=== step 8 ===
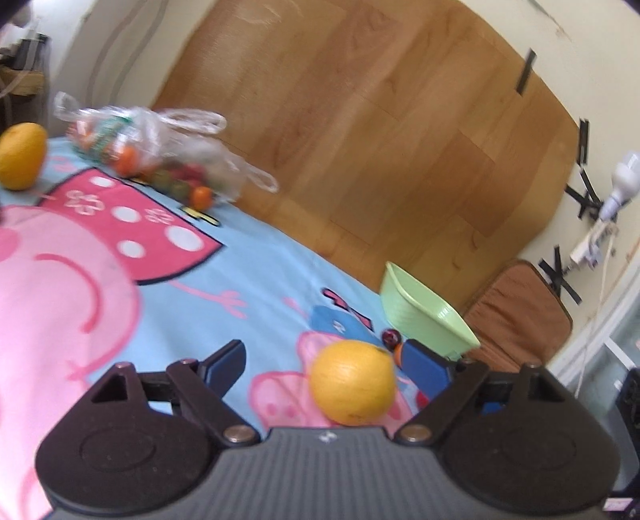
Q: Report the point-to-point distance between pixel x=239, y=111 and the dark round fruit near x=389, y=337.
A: Roughly 41.0 centimeters in a straight line.
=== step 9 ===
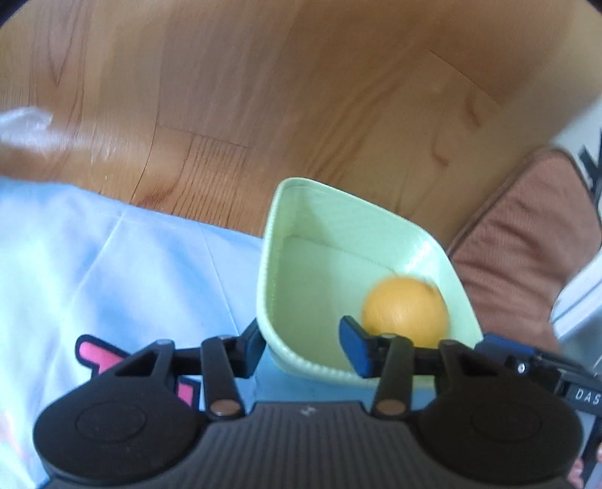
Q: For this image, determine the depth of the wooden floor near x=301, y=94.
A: Estimated at 18.2 centimeters.
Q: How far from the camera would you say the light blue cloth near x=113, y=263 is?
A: I'd say 13.2 centimeters.
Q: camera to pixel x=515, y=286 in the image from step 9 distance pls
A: Somewhere near 31.9 centimeters.
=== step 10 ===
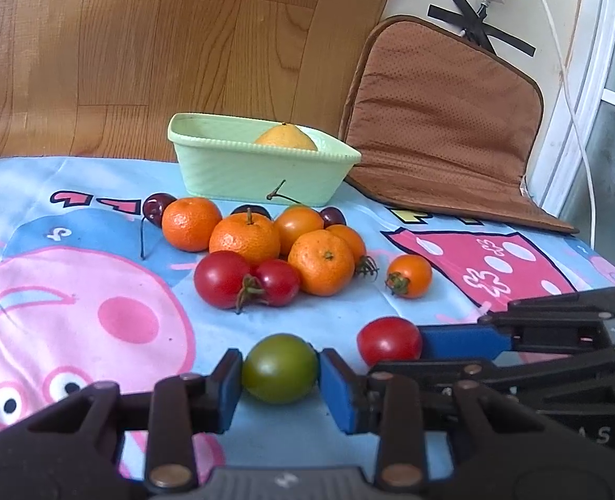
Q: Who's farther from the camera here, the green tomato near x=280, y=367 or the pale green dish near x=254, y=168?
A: The pale green dish is further away.
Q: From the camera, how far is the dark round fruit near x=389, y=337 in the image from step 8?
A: 33.3 centimeters, roughly.
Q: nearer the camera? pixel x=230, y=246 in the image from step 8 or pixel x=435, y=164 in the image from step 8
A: Looks like pixel x=230, y=246 in the image from step 8.
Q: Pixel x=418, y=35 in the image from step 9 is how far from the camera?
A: Roughly 13.6 centimeters from the viewpoint.
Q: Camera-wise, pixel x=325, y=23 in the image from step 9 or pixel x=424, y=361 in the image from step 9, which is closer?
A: The nearer one is pixel x=424, y=361 in the image from step 9.
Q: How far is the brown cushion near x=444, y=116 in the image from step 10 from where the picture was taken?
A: Close to 51.3 centimeters.
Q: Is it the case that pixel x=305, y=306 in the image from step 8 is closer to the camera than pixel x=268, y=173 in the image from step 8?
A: Yes
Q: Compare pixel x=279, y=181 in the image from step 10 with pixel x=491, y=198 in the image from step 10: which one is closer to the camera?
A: Pixel x=279, y=181 in the image from step 10, I think.
